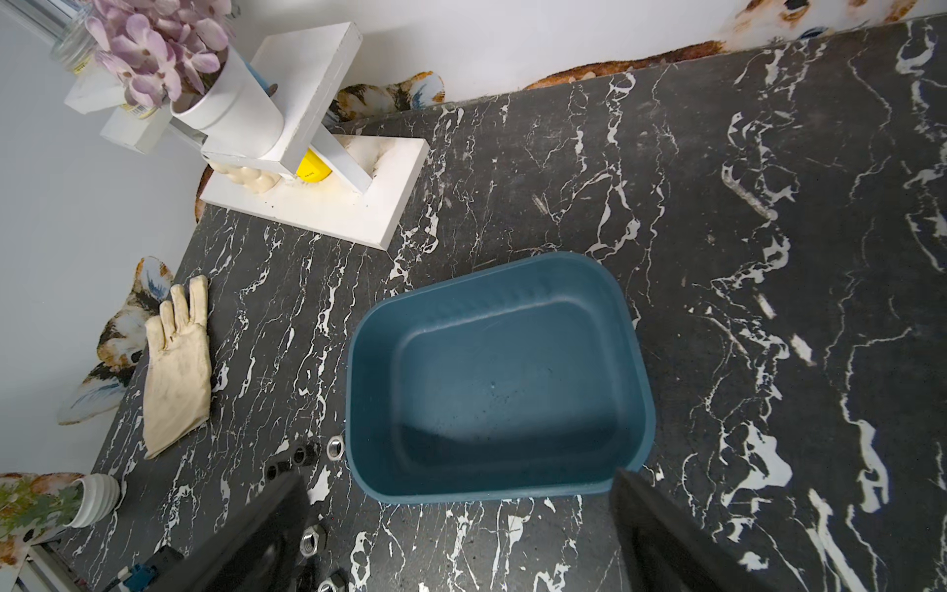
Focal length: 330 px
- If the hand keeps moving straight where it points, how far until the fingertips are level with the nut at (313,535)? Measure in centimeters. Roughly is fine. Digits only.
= 14
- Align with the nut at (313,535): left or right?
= left
